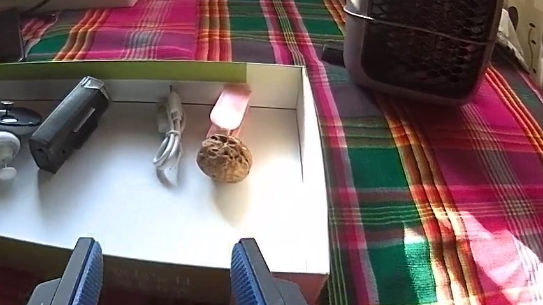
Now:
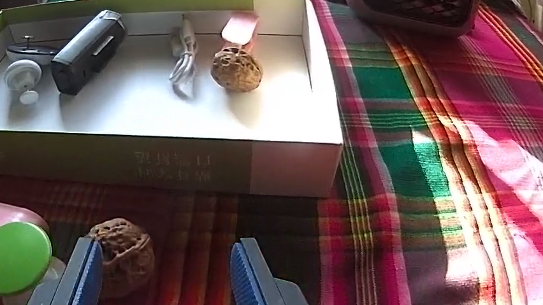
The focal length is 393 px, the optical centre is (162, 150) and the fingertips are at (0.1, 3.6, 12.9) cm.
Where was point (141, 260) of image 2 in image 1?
out of view
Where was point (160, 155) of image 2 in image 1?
[138, 272]
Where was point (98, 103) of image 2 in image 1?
[78, 185]
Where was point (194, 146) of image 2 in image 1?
[173, 269]
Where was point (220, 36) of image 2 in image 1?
[209, 117]
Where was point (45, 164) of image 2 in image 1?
[21, 257]
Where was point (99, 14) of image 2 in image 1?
[81, 81]
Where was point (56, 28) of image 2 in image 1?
[37, 90]
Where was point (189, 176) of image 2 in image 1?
[168, 290]
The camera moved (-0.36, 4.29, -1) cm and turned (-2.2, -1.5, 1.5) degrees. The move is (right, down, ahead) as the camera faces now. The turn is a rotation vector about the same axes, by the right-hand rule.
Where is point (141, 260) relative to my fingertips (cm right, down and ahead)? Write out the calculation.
Same point in image 1: out of view, so can't triangulate
Estimated depth ≈ 14.3 cm
Right of the camera = (x - centre x) × depth / focal length = (141 - 162) × 14.3 / 393 = -0.8 cm
Down from the camera = (y - centre y) × depth / focal length = (260 - 150) × 14.3 / 393 = 4.0 cm
From the fingertips = (right, down, depth) - fingertips = (-0.8, 4.0, 14.3) - (0.1, 3.6, 12.9) = (-0.9, 0.4, 1.4) cm
Between the fingers? maybe
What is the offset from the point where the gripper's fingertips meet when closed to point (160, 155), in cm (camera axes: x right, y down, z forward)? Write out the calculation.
Same point in image 1: (138, 272)
Lens distortion: small
Without the rotation = (138, 272) rotated by (2.2, 1.5, -1.5) degrees = (151, 256)
Disparity in y = 256 - 155 = 101 px
Pixels from centre = 256 - 150 = 106 px
Depth = (focal length × move down - pixels from centre × move ahead) / disparity = (393 × 4.29 - 106 × (-1)) / 101 = (1685.97 - (-106)) / 101 = 1791.97 / 101 = 17.7 cm
Right of the camera = (x - centre x) × depth / focal length = (160 - 162) × 17.7 / 393 = -0.1 cm
Down from the camera = (y - centre y) × depth / focal length = (155 - 150) × 17.7 / 393 = 0.2 cm
From the fingertips = (right, down, depth) - fingertips = (-0.1, 0.2, 17.7) - (0.1, 3.6, 12.9) = (-0.2, -3.4, 4.8) cm
Between the fingers? no
